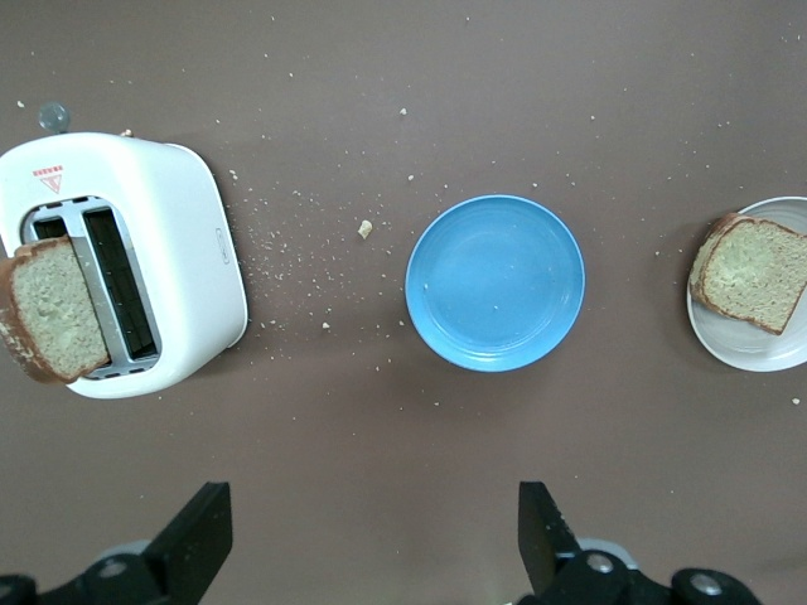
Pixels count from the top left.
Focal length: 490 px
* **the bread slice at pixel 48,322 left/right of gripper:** left
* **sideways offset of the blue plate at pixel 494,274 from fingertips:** right 0.108 m
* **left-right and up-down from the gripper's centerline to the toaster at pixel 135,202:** left 0.208 m and up 0.127 m
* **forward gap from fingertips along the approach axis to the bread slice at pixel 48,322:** 0.199 m
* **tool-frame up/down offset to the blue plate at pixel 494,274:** up 0.066 m
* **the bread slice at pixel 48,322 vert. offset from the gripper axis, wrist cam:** up 0.034 m
